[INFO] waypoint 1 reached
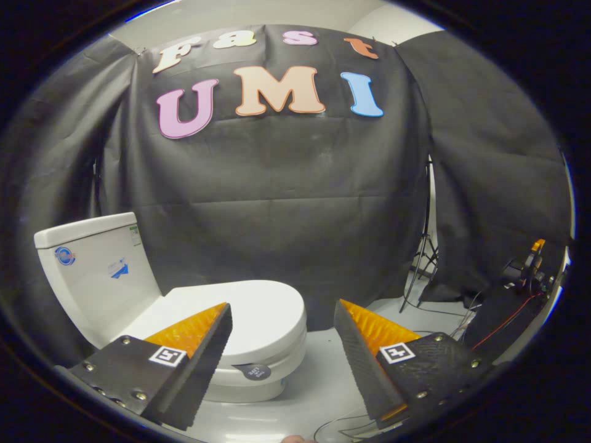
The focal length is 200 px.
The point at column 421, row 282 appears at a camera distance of one hundred three centimetres.
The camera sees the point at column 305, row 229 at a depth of seventy-six centimetres.
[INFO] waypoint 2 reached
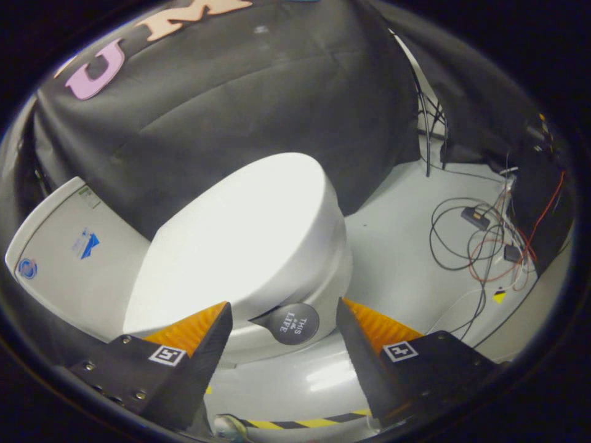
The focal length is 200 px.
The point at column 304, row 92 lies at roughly forty-nine centimetres from the camera.
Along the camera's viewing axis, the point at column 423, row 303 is thirty-seven centimetres out.
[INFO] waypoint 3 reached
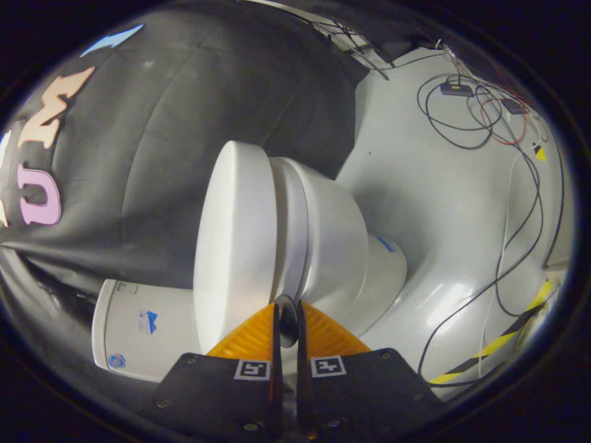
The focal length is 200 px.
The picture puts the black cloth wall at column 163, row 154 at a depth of forty-seven centimetres.
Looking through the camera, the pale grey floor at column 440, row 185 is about thirty-five centimetres away.
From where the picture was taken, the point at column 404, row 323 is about thirty centimetres away.
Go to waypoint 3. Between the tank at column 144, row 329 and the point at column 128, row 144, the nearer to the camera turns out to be the tank at column 144, row 329.
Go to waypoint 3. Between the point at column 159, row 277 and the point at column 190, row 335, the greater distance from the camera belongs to the point at column 159, row 277.
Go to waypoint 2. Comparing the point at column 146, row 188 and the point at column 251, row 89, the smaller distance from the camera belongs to the point at column 251, row 89.
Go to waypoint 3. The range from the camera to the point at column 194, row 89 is thirty-nine centimetres.
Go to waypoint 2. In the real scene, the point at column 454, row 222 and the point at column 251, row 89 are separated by seventy-seven centimetres, point to point.
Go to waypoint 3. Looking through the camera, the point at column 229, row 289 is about twelve centimetres away.
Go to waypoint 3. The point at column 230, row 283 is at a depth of twelve centimetres.
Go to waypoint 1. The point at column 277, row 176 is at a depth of seventy-four centimetres.
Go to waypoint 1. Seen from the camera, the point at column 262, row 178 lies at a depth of seventy-four centimetres.
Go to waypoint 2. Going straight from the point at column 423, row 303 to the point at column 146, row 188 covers ninety-five centimetres.
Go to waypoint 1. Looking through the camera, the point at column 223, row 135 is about seventy-one centimetres away.
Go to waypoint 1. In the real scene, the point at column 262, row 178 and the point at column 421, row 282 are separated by one hundred fourteen centimetres, point to point.
